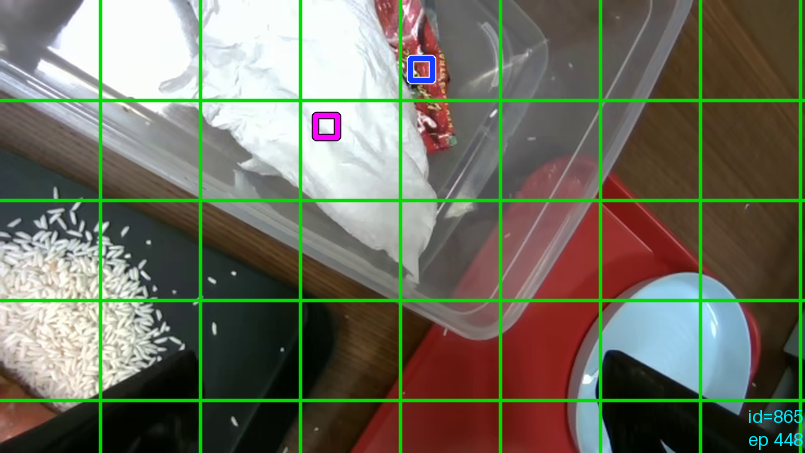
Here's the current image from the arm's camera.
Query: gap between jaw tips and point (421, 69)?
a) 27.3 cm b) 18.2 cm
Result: b
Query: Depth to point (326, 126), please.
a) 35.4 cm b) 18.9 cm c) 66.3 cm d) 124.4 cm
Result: b
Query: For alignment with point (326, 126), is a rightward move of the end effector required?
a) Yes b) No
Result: b
